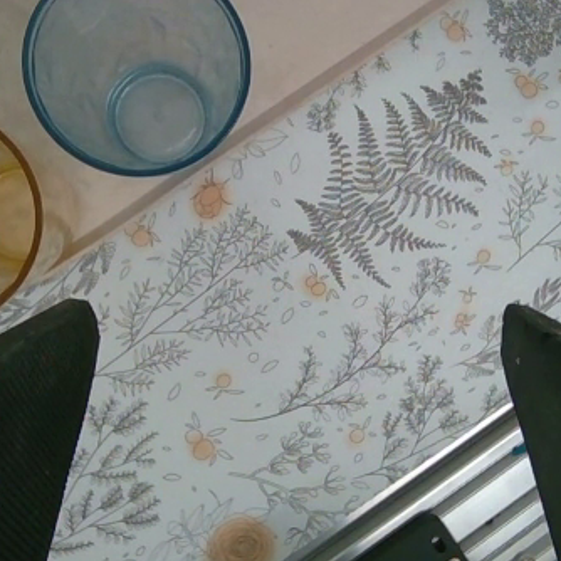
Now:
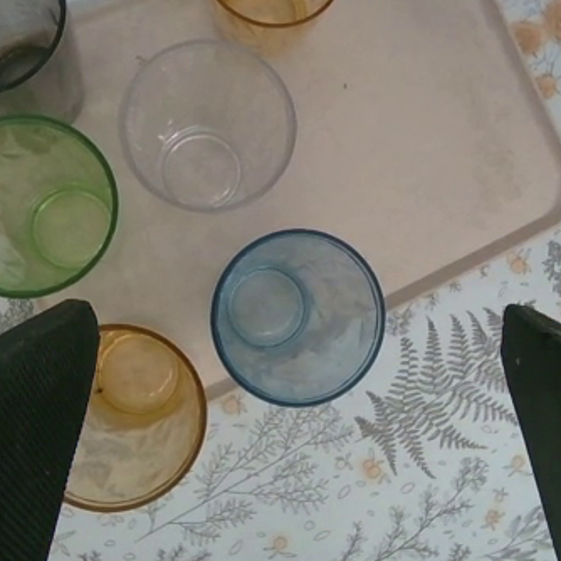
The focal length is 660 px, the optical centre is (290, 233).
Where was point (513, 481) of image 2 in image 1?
[480, 278]
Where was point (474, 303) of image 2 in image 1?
[409, 82]
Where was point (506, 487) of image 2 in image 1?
[473, 286]
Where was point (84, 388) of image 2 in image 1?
on the gripper
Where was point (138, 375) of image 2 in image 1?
[25, 216]
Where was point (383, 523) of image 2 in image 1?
[338, 343]
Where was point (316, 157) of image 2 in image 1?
out of view
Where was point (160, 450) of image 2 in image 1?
hidden
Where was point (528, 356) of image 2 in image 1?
on the gripper
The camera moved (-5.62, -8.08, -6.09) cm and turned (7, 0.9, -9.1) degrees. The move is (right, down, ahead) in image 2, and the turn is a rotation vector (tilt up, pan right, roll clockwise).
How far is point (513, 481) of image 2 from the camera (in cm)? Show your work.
Match in image 1: (480, 278)
Lens distortion: small
Corrected for the turn = (480, 278) rotated by (-7, -0.9, 9.1) degrees = (456, 389)
Shift in y = 389 - 481 = -92 px
Pixels from centre = 389 - 233 = 156 px
Depth = (focal length * move down - pixels from centre * move ahead) / shift = (660 * (-8.08) - 156 * (-6.09)) / (-92) = (-5332.8 - (-950.04)) / (-92) = -4382.76 / (-92) = 47.6 cm
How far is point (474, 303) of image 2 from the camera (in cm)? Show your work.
Match in image 1: (409, 82)
Lens distortion: small
Corrected for the turn = (409, 82) rotated by (-7, -0.9, 9.1) degrees = (412, 184)
Shift in y = 184 - 303 = -119 px
Pixels from centre = 184 - 233 = -49 px
Depth = (focal length * move down - pixels from centre * move ahead) / shift = (660 * (-8.08) - (-49) * (-6.09)) / (-119) = (-5332.8 - 298.41) / (-119) = -5631.21 / (-119) = 47.3 cm
